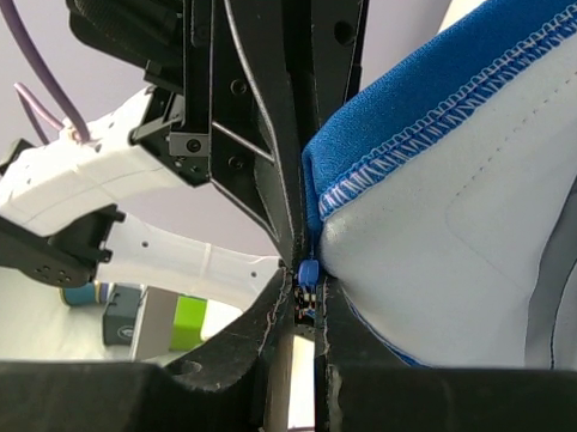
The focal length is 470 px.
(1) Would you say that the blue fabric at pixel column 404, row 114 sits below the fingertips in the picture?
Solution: no
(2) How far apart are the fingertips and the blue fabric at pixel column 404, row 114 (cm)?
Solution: about 5.9 cm
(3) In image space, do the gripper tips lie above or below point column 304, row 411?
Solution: above
